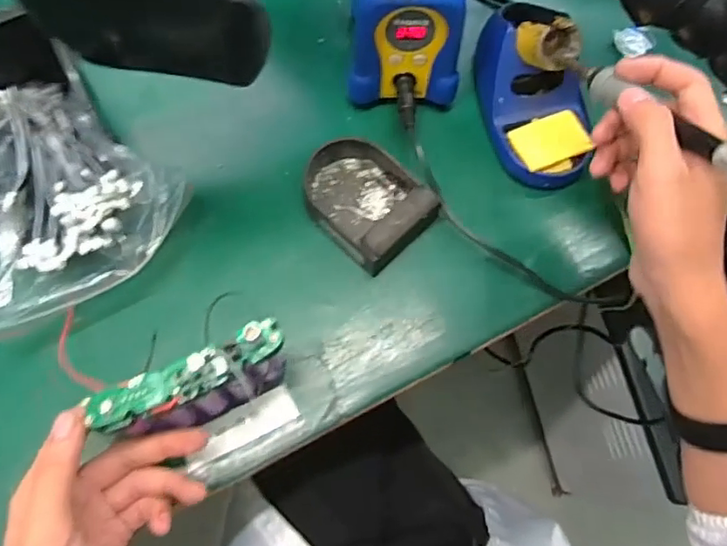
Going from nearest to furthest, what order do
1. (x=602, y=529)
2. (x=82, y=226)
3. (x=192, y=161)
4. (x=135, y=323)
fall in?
(x=82, y=226) → (x=135, y=323) → (x=192, y=161) → (x=602, y=529)

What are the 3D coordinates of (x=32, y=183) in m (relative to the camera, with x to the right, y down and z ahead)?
(-0.240, -0.065, 0.413)

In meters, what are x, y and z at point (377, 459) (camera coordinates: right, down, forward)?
(0.014, 0.183, 0.558)

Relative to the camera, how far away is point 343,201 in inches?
18.37

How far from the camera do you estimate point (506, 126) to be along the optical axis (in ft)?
1.574

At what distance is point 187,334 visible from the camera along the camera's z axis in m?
0.426

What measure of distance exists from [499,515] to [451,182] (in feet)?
1.171

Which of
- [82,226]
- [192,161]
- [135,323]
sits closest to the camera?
[82,226]

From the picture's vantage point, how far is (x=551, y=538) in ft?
2.074

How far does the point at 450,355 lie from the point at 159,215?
0.781 ft

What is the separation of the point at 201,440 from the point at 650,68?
1.218 ft

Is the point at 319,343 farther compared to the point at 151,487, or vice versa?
the point at 319,343

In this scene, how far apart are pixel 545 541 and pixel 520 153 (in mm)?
426

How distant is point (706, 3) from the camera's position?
38.2 centimetres

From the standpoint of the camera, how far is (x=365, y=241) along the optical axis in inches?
16.65

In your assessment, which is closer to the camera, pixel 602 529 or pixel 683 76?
pixel 683 76

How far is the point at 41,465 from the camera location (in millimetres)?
300

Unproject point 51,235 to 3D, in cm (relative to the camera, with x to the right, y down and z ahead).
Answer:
(-21.1, -2.6, 38.6)

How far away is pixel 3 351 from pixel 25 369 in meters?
0.021

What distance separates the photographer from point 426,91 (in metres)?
0.486

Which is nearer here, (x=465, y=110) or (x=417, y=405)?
(x=465, y=110)

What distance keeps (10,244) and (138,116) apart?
15.8cm

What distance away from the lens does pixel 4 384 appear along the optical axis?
413 mm
